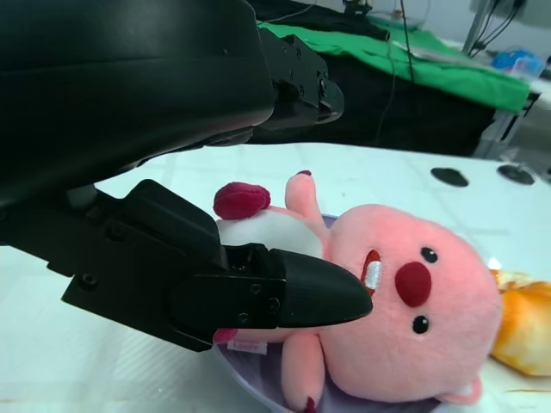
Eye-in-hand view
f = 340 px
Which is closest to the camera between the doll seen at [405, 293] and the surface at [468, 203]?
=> the doll seen at [405, 293]
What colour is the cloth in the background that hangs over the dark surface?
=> Bright green
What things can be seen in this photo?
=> Plush toy, bowl, bread-like item, black gripper, white table, green cloth
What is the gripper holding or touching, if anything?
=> The gripper's black fingers are at the plush toy and appear to be touching it.
